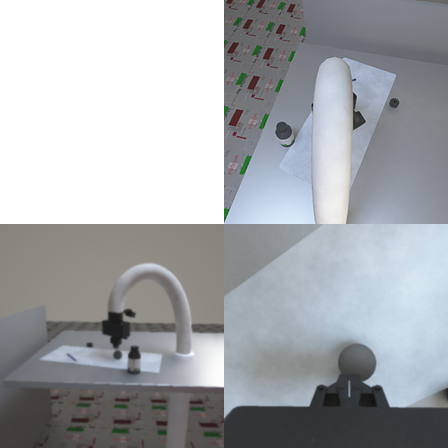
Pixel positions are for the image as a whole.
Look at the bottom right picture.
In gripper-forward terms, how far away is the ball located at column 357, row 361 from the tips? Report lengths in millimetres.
15
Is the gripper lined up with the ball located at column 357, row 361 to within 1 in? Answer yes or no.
Yes
